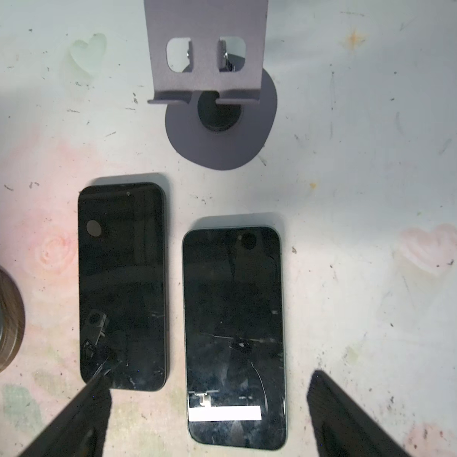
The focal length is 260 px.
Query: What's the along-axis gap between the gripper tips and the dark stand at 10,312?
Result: 10.2 centimetres
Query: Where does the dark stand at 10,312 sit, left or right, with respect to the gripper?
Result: left
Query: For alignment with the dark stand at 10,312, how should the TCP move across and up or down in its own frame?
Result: left 16.3 centimetres, then down 6.1 centimetres
